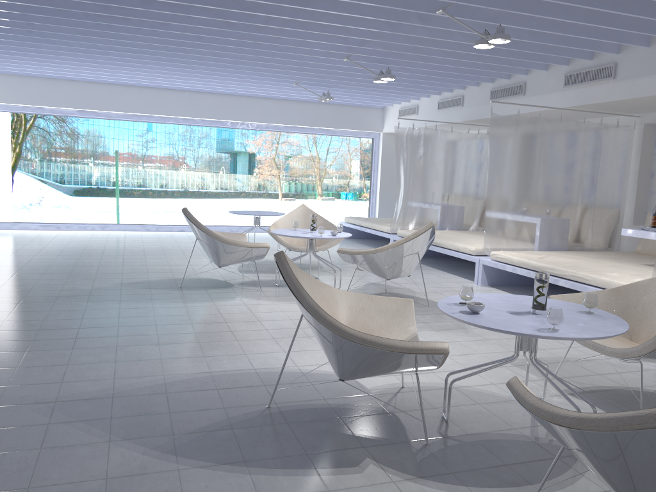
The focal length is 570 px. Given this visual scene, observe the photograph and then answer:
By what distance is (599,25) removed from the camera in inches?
186

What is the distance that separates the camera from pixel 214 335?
3869 millimetres

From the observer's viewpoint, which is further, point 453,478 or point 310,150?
point 310,150

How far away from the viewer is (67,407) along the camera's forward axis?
8.57 ft

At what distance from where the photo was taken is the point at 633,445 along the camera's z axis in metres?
1.43

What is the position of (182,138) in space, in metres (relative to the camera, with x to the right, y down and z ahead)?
(-2.95, -2.18, 11.52)

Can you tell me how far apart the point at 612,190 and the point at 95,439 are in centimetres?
627

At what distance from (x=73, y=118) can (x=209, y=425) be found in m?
9.91

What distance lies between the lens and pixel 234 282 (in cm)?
576

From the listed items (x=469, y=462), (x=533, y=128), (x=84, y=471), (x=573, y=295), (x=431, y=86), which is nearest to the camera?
(x=84, y=471)

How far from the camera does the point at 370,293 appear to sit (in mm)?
5536

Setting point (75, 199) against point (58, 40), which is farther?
point (75, 199)

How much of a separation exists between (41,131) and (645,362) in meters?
10.6

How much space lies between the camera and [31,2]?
16.0 feet

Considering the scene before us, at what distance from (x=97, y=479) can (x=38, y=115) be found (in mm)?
10282

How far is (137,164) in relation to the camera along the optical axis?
11.3 m

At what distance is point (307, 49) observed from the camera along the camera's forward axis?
6.41 m

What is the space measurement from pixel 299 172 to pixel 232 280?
269 inches

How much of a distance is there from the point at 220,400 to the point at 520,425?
1433mm

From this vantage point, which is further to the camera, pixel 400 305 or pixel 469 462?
pixel 400 305

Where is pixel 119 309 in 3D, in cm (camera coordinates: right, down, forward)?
(-163, 50, 444)

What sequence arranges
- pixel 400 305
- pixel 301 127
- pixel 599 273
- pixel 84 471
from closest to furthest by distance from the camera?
pixel 84 471, pixel 400 305, pixel 599 273, pixel 301 127

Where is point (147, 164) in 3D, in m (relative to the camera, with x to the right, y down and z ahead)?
(-3.62, -1.62, 11.36)
